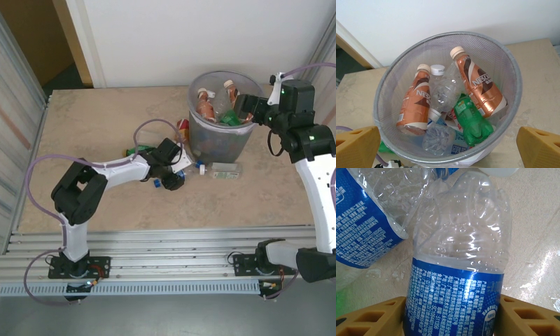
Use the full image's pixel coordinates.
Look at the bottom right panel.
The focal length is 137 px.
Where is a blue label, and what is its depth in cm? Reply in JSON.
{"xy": [453, 304], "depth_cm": 5.8}
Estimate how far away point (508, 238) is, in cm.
11.1
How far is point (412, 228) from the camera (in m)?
0.119
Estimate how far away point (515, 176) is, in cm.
11.4
